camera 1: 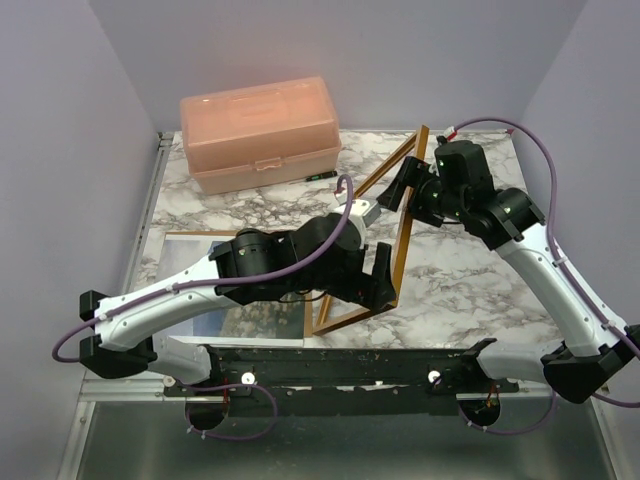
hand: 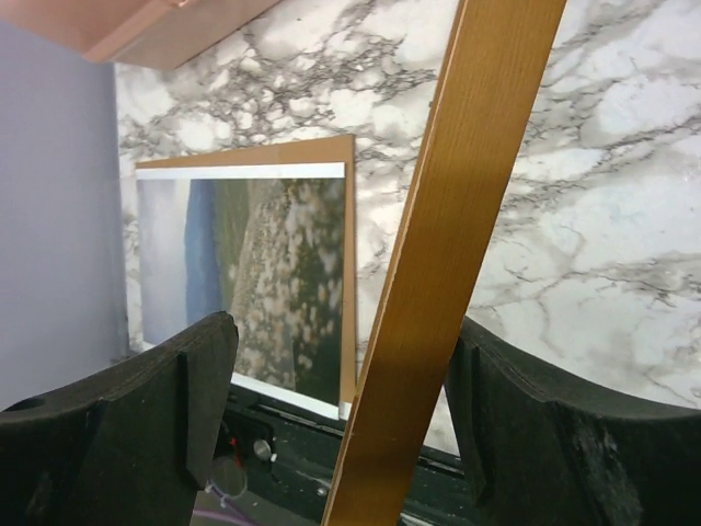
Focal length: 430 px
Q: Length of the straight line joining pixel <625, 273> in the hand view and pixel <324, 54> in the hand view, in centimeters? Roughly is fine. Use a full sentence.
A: The real-world distance between pixel <625, 273> in the hand view and pixel <324, 54> in the hand view is approximately 37 cm.
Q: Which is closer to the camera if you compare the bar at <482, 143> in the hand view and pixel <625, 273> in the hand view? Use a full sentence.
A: Of the bar at <482, 143> in the hand view and pixel <625, 273> in the hand view, the camera is closer to the bar at <482, 143> in the hand view.
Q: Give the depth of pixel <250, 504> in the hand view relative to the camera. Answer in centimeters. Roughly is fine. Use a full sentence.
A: The range from the camera to pixel <250, 504> in the hand view is 62 cm.
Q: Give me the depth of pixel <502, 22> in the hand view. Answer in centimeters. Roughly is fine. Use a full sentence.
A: The range from the camera to pixel <502, 22> in the hand view is 9 cm.
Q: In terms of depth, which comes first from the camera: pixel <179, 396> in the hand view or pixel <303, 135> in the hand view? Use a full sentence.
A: Between pixel <179, 396> in the hand view and pixel <303, 135> in the hand view, the one closer to the camera is pixel <179, 396> in the hand view.
